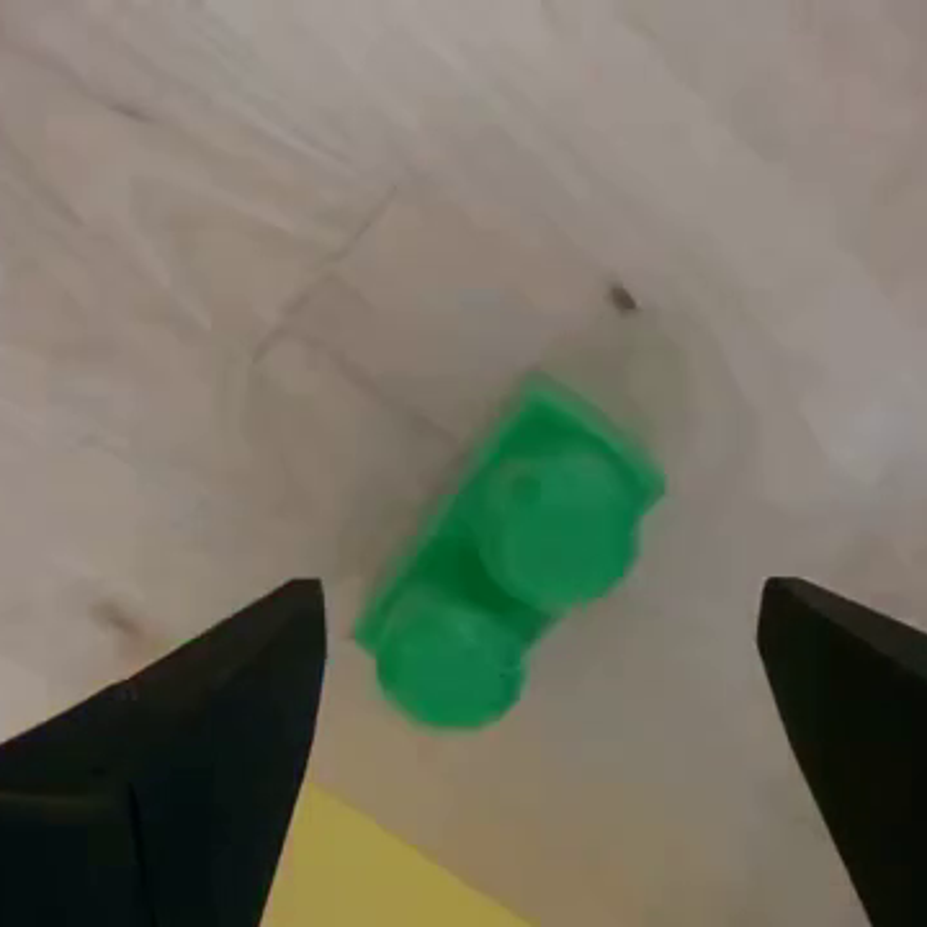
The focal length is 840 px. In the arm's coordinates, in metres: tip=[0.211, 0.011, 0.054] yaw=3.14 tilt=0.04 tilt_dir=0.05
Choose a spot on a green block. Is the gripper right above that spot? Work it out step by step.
Green block: pixel (524, 549)
Spot straight below the gripper: (533, 500)
Offset right in the picture ≈ -0.002 m
Offset up in the picture ≈ -0.009 m
Picture right, in the arm's axes = (cos(yaw), sin(yaw)) = (cos(3.14), sin(3.14)) = (-1.000, 0.002)
Picture up, in the arm's axes = (-sin(yaw), cos(yaw)) = (-0.002, -1.000)
Move = offset right × picture right + offset up × picture up = -0.002 × (-1.000, 0.002) + (-0.009) × (-0.002, -1.000) = (0.002, 0.009) m
Target = tip + move = (0.211, 0.011) + (0.002, 0.009) = (0.213, 0.020) m
Distance to move = √(0.002² + 0.009²) = 0.009 m
Lined up (within 0.02 m)? 0.009 < 0.02, so yes
